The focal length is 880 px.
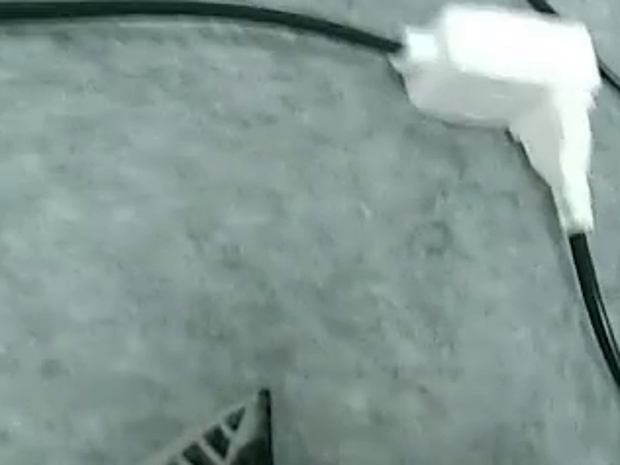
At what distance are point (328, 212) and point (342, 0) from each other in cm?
6.0

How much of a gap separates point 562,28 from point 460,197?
0.05 meters

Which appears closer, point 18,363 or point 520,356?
point 18,363

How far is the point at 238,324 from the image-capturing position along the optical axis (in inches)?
6.98

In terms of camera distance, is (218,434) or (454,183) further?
(454,183)

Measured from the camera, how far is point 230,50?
0.20 m

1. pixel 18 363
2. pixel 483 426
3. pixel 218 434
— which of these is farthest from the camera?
pixel 483 426

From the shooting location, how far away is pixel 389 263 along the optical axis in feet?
0.66

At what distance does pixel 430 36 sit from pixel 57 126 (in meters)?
0.10

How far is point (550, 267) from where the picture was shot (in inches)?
8.72

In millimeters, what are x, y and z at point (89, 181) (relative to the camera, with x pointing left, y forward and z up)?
(42, 174, 10)

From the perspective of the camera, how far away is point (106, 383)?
16.6 cm

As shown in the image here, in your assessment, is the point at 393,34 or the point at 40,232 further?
the point at 393,34

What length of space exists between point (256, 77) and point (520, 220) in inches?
3.02

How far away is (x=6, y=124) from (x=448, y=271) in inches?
3.96

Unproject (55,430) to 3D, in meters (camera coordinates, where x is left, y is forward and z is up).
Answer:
(0.045, 0.160, -0.035)

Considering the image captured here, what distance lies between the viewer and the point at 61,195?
0.17 metres

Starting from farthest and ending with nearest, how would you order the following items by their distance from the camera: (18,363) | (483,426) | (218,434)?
(483,426) → (18,363) → (218,434)

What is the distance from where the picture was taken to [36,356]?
163mm

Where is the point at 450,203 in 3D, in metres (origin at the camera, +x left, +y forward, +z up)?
(-0.034, 0.215, 0.007)

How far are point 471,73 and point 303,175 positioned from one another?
0.05 metres

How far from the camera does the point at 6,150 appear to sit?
170 mm

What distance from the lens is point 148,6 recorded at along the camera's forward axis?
197mm
